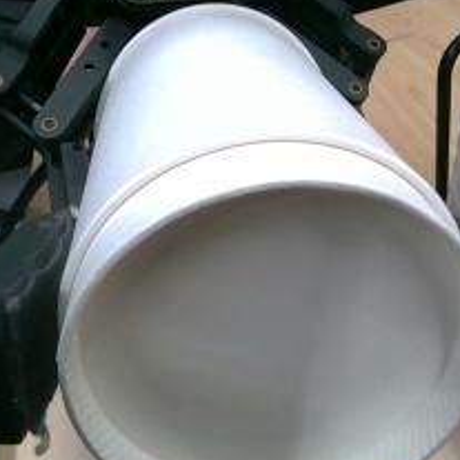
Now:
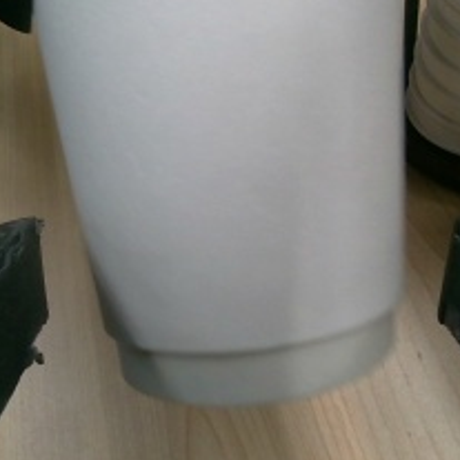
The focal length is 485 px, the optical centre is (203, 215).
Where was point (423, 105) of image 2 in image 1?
out of view
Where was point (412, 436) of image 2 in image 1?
out of view
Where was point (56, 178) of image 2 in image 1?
hidden
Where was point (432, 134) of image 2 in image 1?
out of view
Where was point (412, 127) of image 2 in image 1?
hidden
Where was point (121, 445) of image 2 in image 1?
out of view
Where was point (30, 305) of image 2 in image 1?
on the gripper
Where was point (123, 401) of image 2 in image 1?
out of view
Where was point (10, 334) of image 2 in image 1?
on the gripper
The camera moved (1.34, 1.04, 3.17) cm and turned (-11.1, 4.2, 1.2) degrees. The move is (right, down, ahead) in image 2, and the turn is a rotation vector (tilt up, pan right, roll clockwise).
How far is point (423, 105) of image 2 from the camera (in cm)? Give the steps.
Match in image 1: out of view, so can't triangulate
Estimated depth ≈ 22.8 cm
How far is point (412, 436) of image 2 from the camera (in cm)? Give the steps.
Match in image 1: out of view, so can't triangulate
Estimated depth ≈ 17.9 cm
